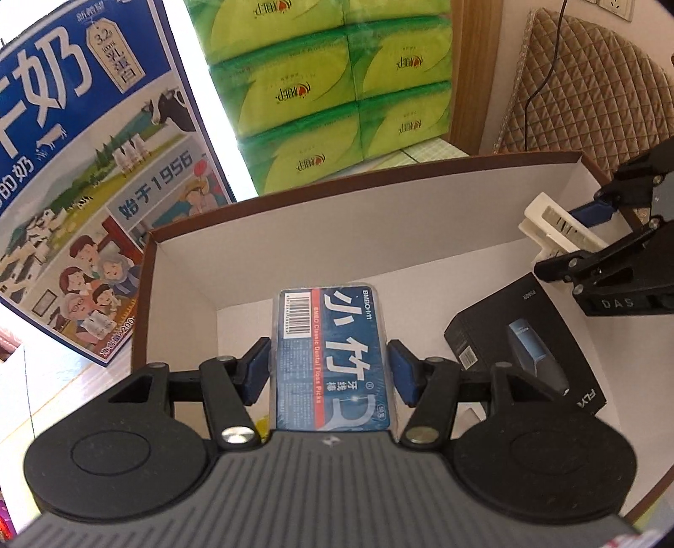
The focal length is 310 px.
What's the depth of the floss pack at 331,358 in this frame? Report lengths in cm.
13.3
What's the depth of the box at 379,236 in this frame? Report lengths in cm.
23.3
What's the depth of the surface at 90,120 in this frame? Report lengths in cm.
14.6
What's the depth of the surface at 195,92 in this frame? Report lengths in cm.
20.6
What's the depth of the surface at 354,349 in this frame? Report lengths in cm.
13.5
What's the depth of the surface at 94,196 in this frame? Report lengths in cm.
17.8
